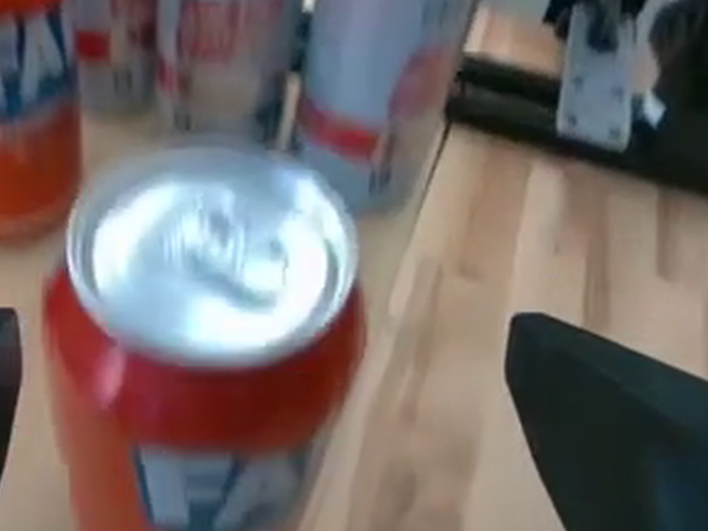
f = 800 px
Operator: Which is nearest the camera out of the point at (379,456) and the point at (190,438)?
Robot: Pretty sure it's the point at (190,438).
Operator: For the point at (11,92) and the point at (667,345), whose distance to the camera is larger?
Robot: The point at (667,345) is further.
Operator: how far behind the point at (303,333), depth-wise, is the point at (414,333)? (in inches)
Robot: The point at (414,333) sits 13.8 inches further back.
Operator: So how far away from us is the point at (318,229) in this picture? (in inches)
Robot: It's roughly 6.0 inches from the lens.
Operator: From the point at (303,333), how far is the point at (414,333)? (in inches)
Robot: Approximately 14.0 inches.
